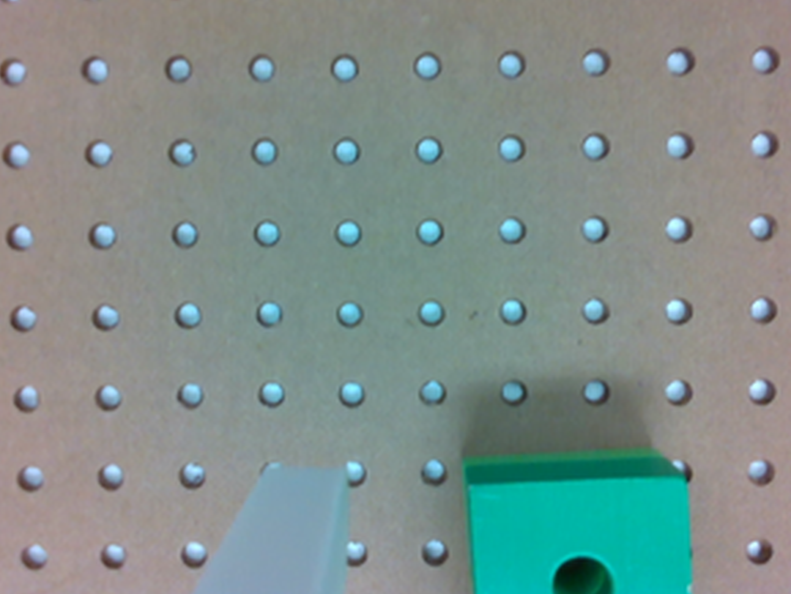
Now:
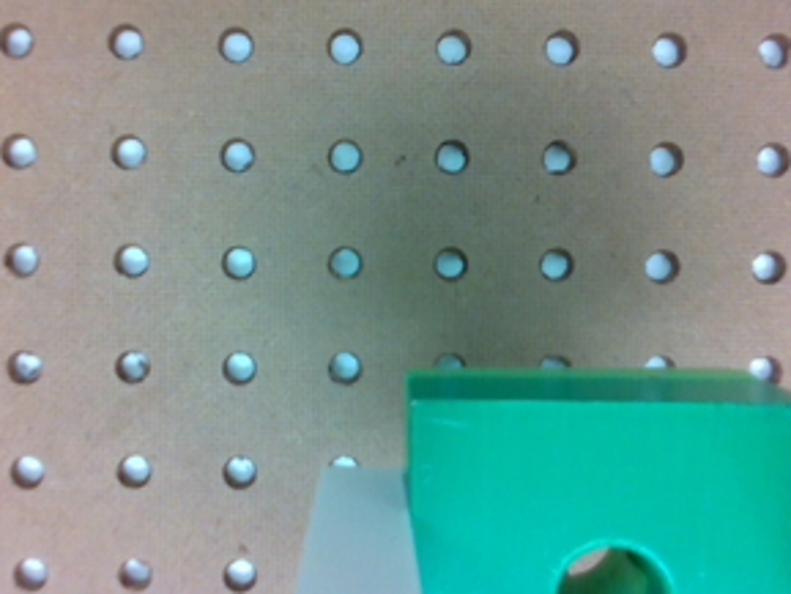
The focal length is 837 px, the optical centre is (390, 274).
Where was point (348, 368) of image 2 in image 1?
[436, 470]
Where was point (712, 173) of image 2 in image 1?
[715, 321]
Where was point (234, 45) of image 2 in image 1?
[346, 231]
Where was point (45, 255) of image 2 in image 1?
[207, 392]
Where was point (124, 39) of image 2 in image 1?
[264, 230]
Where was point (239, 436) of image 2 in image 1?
[354, 526]
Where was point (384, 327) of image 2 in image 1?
[463, 441]
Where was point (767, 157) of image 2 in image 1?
[758, 307]
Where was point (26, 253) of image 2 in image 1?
[192, 389]
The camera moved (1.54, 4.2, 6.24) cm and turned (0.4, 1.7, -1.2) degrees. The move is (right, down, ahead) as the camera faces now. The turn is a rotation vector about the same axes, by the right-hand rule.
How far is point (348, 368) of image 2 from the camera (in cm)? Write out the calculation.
Same point in image 1: (436, 470)
Lens distortion: small
With the camera's turn undone = (436, 470) rotated by (-0.4, -1.7, 1.2) degrees = (407, 477)
Shift in y = 477 - 368 = 109 px
Pixels from centre = 477 - 274 = 203 px
Depth = (focal length * move down - pixels from centre * move ahead) / shift = (837 * 4.2 - 203 * 6.24) / 109 = (3515.4 - 1266.72) / 109 = 2248.68 / 109 = 20.6 cm
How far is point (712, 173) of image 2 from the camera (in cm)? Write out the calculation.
Same point in image 1: (715, 321)
Lens distortion: small
With the camera's turn undone = (715, 321) rotated by (-0.4, -1.7, 1.2) degrees = (686, 333)
Shift in y = 333 - 173 = 160 px
Pixels from centre = 333 - 274 = 59 px
Depth = (focal length * move down - pixels from centre * move ahead) / shift = (837 * 4.2 - 59 * 6.24) / 160 = (3515.4 - 368.16) / 160 = 3147.24 / 160 = 19.7 cm
